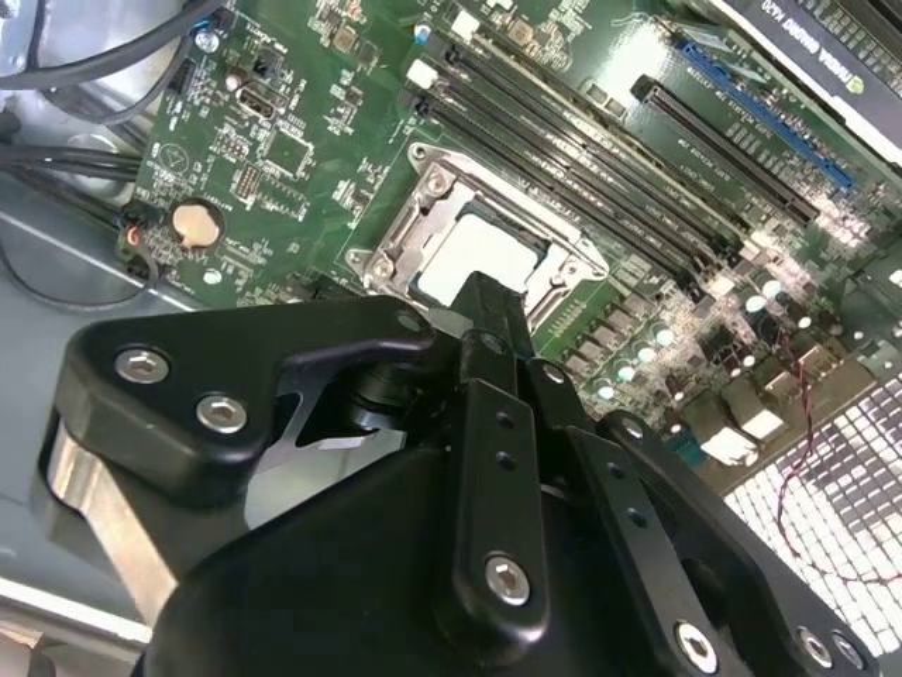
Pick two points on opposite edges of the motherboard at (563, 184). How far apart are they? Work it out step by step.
True size ~ 29.9 cm
Edges: (177, 76), (861, 268)
Size in pixels = sqrt((861 - 177)**2 + (268 - 76)**2) = 710 px
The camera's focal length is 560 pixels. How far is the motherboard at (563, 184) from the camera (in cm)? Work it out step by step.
Distance = focal length * true size / size in pixels = 560 * 29.9 / 710 = 23.6 cm
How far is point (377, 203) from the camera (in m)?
0.24
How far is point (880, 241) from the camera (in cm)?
23.9
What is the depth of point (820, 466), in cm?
24.1
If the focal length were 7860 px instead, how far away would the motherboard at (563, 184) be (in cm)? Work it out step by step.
Distance = focal length * true size / size in pixels = 7860 * 29.9 / 710 = 331.0 cm
